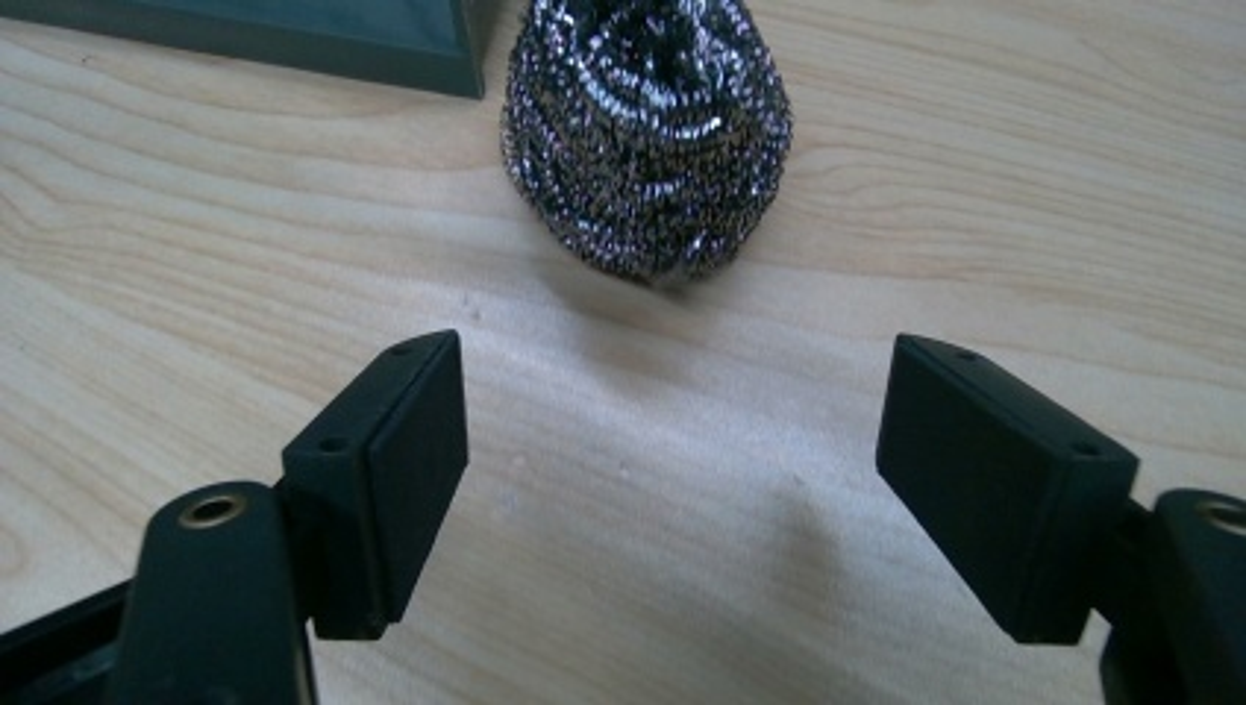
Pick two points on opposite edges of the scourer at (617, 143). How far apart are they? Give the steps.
Physical size ≈ 5.9 cm
Edge pixels: (501, 143), (789, 143)
Size in pixels = 789 - 501 = 288 px
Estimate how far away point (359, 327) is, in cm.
13.8
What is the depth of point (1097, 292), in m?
0.143
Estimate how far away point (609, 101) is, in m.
0.108
